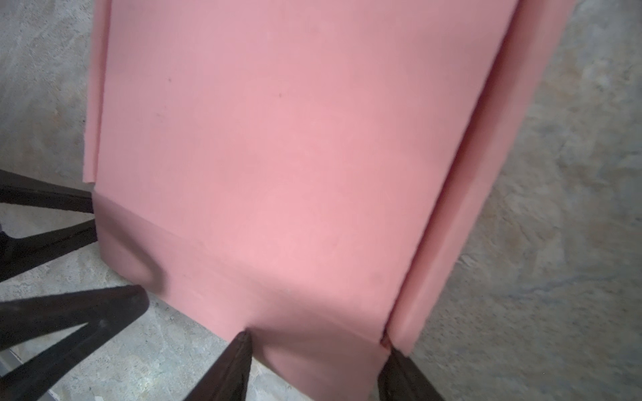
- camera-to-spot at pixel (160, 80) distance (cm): 8.8
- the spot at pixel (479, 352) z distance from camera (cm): 9.6
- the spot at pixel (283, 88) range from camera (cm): 7.1
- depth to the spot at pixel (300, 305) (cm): 8.0
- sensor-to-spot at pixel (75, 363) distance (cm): 8.7
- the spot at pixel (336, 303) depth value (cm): 7.5
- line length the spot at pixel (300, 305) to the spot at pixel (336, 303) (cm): 1.3
